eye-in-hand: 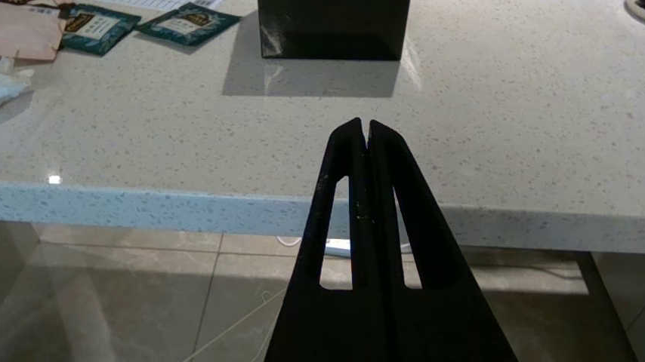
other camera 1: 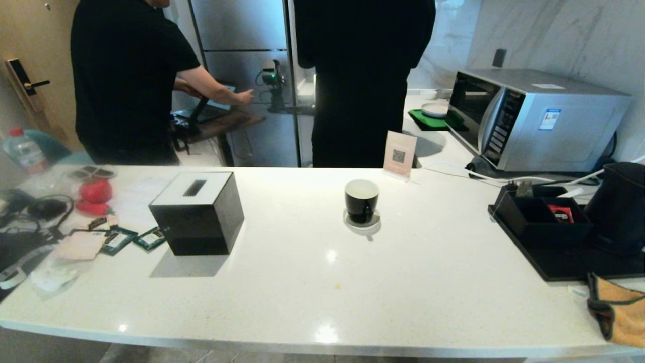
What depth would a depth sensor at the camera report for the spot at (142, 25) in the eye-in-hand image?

I'd estimate 474 mm.

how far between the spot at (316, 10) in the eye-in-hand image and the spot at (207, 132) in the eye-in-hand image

Roughly 140 mm in a straight line.

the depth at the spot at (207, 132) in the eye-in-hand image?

I'd estimate 367 mm.

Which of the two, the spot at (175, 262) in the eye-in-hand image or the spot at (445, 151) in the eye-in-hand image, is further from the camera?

The spot at (175, 262) in the eye-in-hand image is further.

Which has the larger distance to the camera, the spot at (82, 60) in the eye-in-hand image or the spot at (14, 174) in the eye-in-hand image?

the spot at (82, 60) in the eye-in-hand image

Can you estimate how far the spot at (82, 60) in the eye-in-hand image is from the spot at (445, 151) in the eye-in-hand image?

My estimate is 327 mm.

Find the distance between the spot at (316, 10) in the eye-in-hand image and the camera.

I'd estimate 404 mm.

